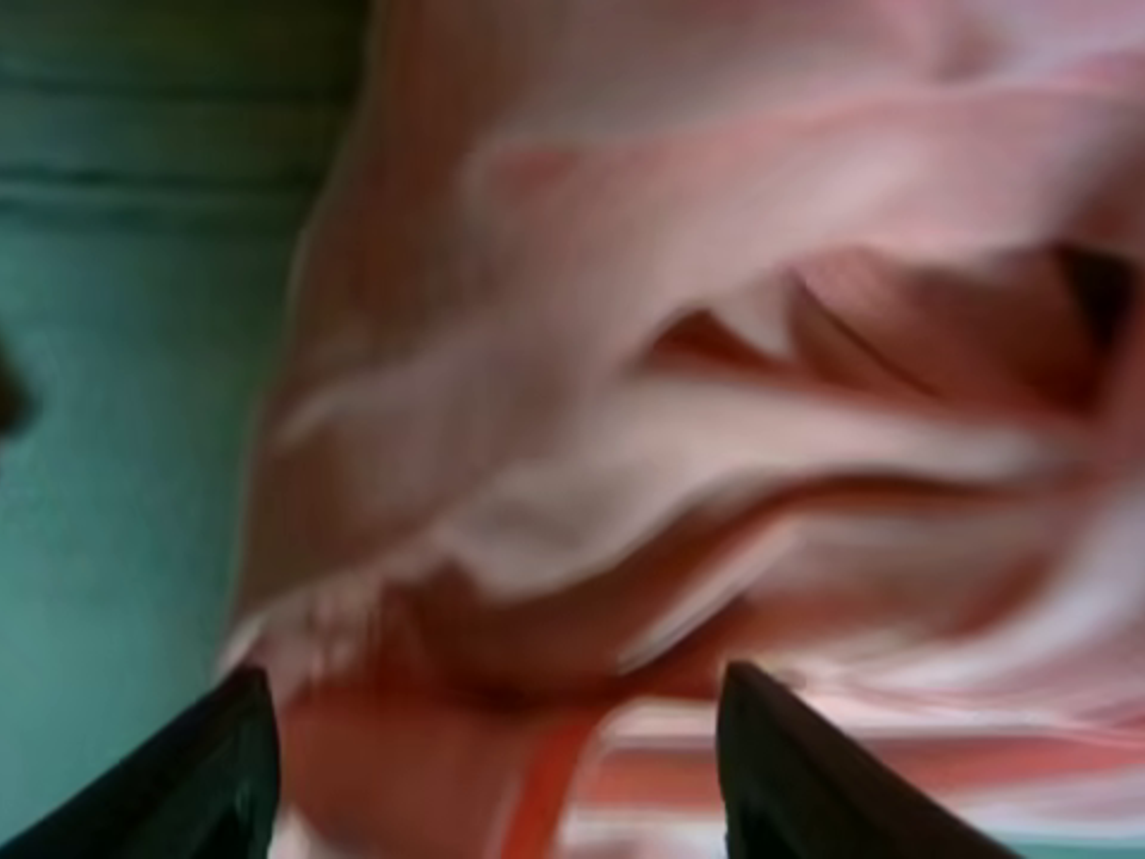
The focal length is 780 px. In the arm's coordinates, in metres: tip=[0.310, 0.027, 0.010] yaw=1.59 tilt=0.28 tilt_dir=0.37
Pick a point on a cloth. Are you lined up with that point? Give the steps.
Cloth: pixel (769, 385)
Where the gripper would land: (486, 606)
Gap right in the image ≈ 0.032 m
Gap up in the image ≈ 0.035 m
Image right, in the arm's axes = (cos(yaw), sin(yaw)) = (cos(1.59), sin(1.59)) = (-0.019, 1.000)
Image up, in the arm's axes = (-sin(yaw), cos(yaw)) = (-1.000, -0.019)
Move = gap right * image right + gap up * image up = 0.032 * (-0.019, 1.000) + 0.035 * (-1.000, -0.019) = (-0.036, 0.031) m
Target = tip + move = (0.310, 0.027) + (-0.036, 0.031) = (0.274, 0.058) m
Distance to move = sqrt((-0.036)^2 + 0.031^2) = 0.048 m
Lined up (within 0.02 m)? 0.048 >= 0.02, so no
